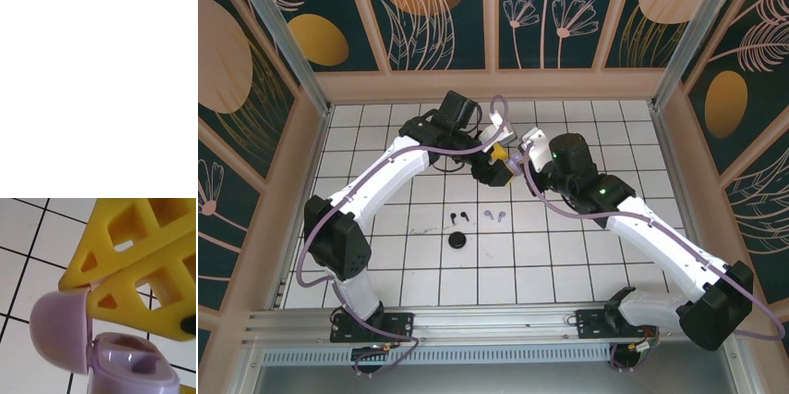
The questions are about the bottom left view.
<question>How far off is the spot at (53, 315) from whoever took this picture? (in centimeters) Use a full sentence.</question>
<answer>Relative to the camera, the spot at (53, 315) sits at a depth of 6.5 cm.</answer>
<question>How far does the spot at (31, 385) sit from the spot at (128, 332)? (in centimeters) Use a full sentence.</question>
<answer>The distance from the spot at (128, 332) to the spot at (31, 385) is 15.5 cm.</answer>
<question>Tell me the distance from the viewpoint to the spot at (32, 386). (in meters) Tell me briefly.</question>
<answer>The spot at (32, 386) is at a depth of 0.310 m.</answer>
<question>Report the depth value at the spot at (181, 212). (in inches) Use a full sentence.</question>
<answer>In camera coordinates, the spot at (181, 212) has a depth of 2.9 in.</answer>
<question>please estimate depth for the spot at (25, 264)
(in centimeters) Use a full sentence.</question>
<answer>The distance between the lens and the spot at (25, 264) is 37.7 cm.</answer>
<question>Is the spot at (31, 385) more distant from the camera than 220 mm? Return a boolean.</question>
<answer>True</answer>
